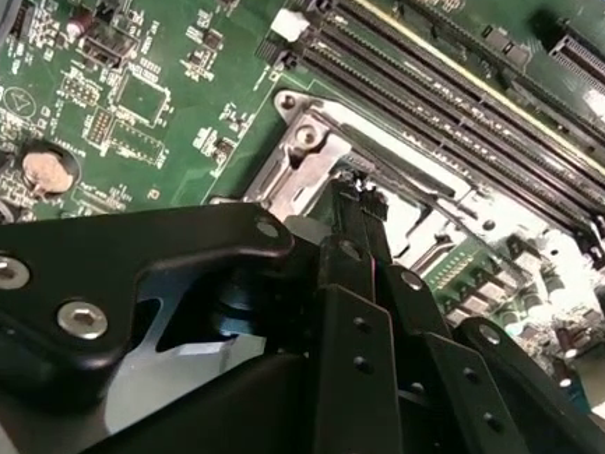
1. Give the depth of point (70, 154) relative to the camera.
A: 22.2 cm
B: 12.4 cm
C: 7.0 cm
A: 22.2 cm
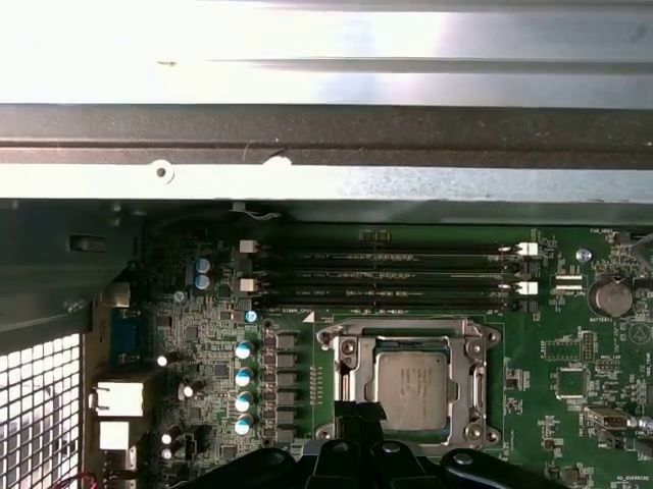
2. Give the depth of point (288, 468) relative to the camera.
A: 5.4 cm
B: 9.7 cm
B: 9.7 cm
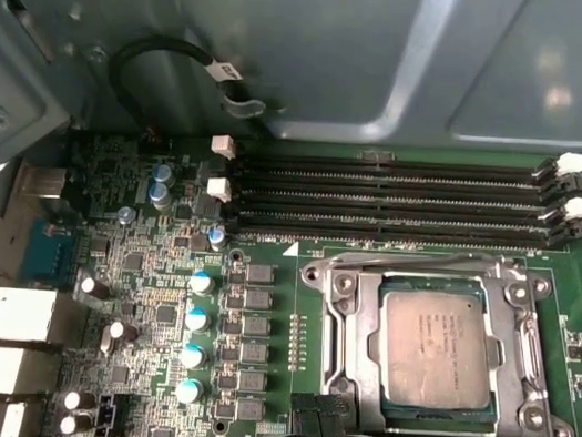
3. Give the depth of point (432, 312) relative to the camera.
A: 11.6 cm
B: 16.9 cm
B: 16.9 cm
